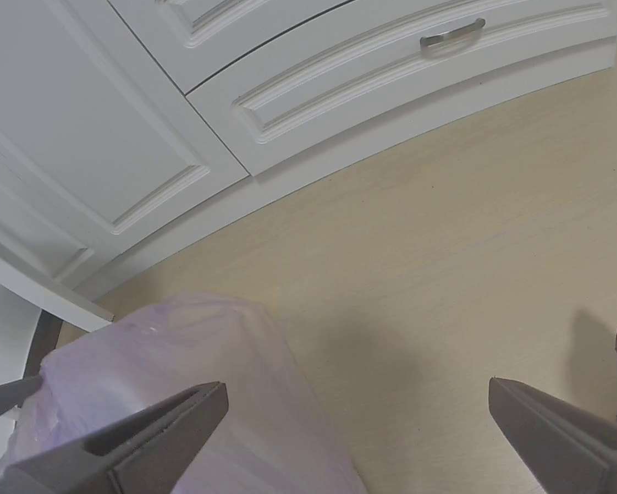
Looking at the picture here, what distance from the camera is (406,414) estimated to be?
0.264 metres

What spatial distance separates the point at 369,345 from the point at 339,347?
4.0 cm

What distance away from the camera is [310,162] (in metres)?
0.511

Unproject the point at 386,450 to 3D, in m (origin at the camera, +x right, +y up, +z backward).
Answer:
(0.076, -0.214, -0.252)

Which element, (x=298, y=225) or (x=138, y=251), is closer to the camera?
(x=298, y=225)

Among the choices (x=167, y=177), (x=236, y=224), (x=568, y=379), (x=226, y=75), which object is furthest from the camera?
(x=236, y=224)

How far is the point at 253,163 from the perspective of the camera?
490mm

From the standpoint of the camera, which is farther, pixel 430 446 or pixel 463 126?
pixel 463 126

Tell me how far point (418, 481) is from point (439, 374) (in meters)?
0.114

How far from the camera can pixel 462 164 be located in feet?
1.305

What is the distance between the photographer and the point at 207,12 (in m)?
0.299

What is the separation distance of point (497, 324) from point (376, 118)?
1.202ft

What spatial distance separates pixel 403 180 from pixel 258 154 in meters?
0.249

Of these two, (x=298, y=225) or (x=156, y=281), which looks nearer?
(x=298, y=225)

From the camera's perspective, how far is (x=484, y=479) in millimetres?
190

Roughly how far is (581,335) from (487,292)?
0.115m

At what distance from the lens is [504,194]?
33.6cm

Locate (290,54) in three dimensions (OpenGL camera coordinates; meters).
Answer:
(-0.033, 0.267, -0.354)

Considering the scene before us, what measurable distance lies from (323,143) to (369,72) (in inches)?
5.66

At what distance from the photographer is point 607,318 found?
19.5 centimetres

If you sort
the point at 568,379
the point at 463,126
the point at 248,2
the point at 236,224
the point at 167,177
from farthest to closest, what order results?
the point at 236,224
the point at 167,177
the point at 463,126
the point at 248,2
the point at 568,379

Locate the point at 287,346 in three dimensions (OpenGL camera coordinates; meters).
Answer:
(-0.031, -0.135, -0.380)

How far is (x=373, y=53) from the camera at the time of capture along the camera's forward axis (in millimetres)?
355
